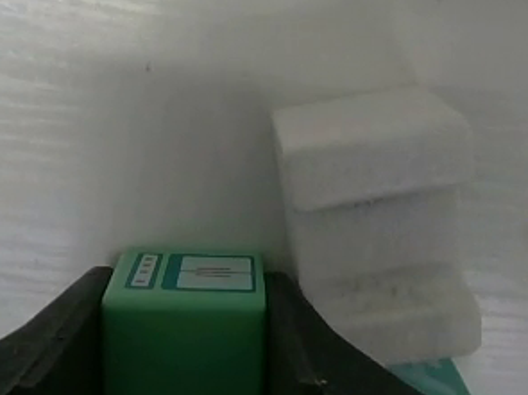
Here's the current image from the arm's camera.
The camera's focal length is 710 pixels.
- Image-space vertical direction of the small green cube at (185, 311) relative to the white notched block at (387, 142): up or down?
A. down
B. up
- A. down
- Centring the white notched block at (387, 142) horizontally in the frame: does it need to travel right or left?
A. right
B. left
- B. left
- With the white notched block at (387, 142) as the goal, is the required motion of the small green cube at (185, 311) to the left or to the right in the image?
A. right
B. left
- A. right
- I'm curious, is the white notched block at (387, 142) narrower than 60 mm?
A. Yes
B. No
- A. Yes
